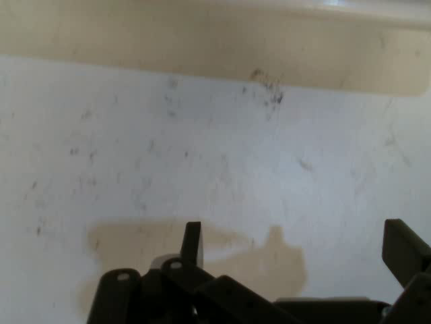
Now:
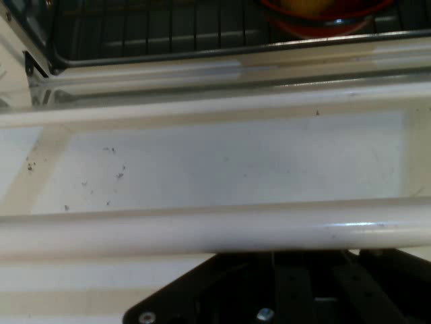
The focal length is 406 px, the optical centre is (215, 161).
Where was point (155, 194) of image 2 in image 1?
out of view
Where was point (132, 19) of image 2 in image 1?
out of view
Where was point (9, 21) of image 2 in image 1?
out of view
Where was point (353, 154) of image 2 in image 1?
out of view
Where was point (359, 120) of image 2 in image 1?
out of view
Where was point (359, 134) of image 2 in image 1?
out of view
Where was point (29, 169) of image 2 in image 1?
out of view
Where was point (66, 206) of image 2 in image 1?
out of view
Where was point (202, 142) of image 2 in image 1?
out of view
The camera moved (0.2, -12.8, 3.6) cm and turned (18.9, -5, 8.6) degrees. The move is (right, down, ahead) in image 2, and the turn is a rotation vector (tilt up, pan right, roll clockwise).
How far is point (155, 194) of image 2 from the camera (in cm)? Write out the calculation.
In image 1: out of view, so can't triangulate
Estimated depth ≈ 38.6 cm
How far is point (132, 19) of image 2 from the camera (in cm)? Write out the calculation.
In image 1: out of view, so can't triangulate
Estimated depth ≈ 44.6 cm
